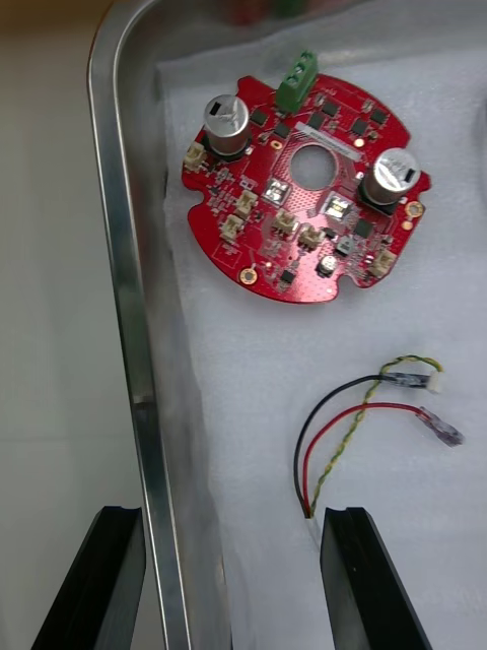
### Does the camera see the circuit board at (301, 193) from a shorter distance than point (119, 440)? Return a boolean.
true

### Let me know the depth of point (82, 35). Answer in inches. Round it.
approx. 6 inches

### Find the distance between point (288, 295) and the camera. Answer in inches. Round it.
approx. 6 inches

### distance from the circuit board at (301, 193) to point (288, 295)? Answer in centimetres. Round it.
approx. 4 centimetres

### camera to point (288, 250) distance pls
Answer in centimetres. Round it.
approx. 15 centimetres

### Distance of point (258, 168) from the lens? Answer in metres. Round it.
approx. 0.15 metres

